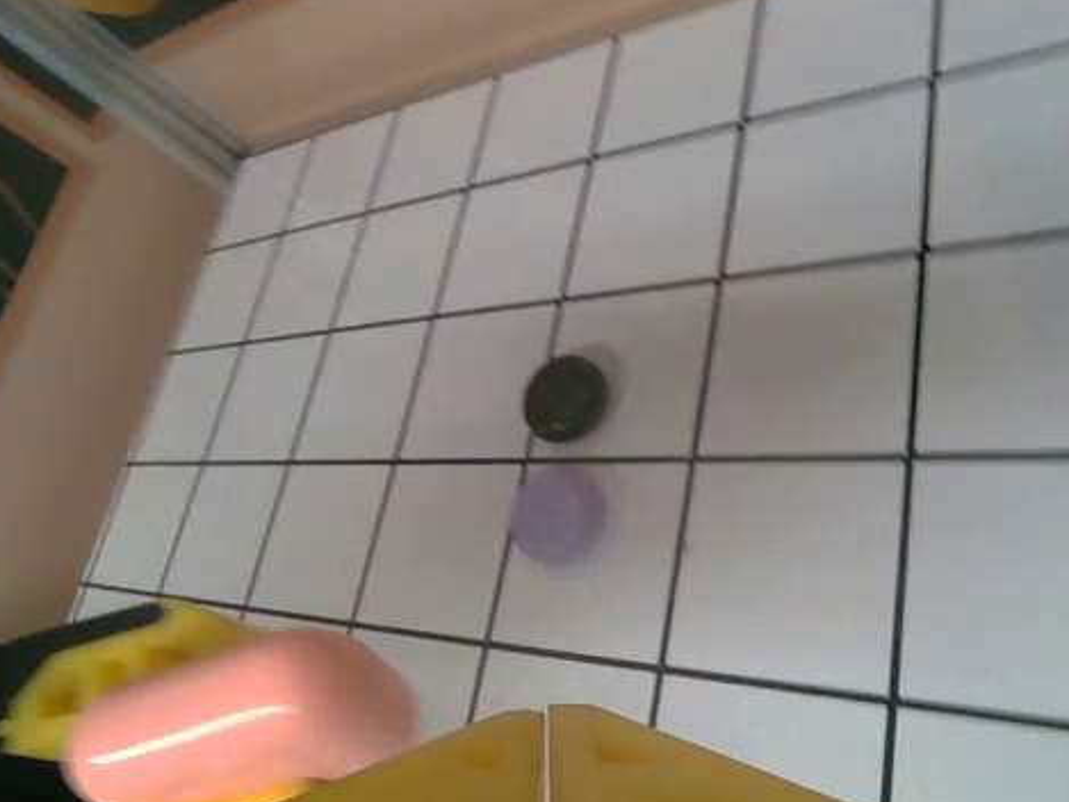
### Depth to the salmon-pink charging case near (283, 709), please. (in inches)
Close to 5.9 in.

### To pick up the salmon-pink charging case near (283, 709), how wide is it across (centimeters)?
It measures about 2.4 cm.

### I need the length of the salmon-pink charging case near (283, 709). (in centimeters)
Somewhere around 6.1 cm.

